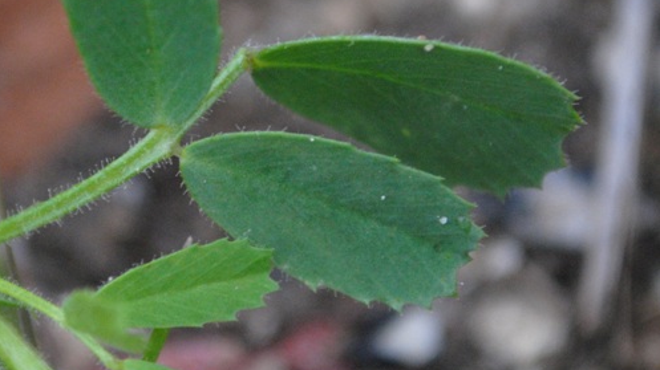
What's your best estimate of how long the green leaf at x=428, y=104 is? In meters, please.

My estimate is 0.015 m.

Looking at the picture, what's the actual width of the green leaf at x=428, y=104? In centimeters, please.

Close to 0.6 cm.

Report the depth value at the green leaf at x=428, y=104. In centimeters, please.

7.4 cm.

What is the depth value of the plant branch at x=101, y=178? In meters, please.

Looks like 0.069 m.

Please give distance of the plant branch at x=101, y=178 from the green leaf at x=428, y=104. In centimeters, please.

Roughly 1.7 cm.

